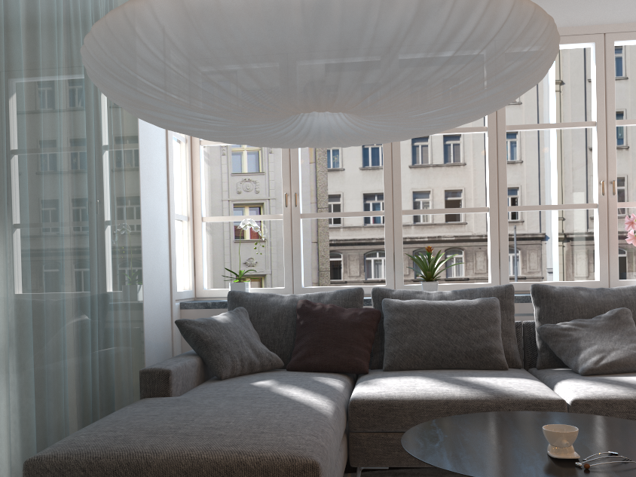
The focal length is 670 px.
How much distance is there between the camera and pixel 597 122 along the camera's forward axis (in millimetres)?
4361

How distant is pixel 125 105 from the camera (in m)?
2.18

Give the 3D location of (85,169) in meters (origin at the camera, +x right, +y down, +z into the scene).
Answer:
(-1.06, -0.31, 3.06)

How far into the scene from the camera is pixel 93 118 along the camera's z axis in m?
3.17

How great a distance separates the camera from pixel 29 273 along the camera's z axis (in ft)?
8.33

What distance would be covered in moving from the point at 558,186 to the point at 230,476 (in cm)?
5394

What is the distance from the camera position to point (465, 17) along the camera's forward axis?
161 cm

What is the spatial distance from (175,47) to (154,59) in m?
0.10

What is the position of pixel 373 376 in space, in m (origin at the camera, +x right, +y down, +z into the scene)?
(0.29, 0.72, 3.42)

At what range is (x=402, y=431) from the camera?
9.58 feet

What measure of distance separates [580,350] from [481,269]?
2156 inches

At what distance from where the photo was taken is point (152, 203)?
389 centimetres

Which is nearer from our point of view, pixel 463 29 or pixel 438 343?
pixel 463 29

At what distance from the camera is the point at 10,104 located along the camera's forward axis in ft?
8.14

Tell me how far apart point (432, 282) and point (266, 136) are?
7.16 feet

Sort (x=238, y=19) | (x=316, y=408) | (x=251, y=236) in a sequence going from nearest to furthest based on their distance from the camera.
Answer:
1. (x=238, y=19)
2. (x=316, y=408)
3. (x=251, y=236)

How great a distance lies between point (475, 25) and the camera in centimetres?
163

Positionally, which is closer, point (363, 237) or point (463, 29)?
point (463, 29)

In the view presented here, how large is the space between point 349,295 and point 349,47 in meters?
2.41

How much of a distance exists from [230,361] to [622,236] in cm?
5176

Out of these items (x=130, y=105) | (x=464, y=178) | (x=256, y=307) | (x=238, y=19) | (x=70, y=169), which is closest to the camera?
(x=238, y=19)

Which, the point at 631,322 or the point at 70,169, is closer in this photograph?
the point at 70,169

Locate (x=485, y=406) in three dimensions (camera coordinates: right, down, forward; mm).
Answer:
(734, 735, 2875)
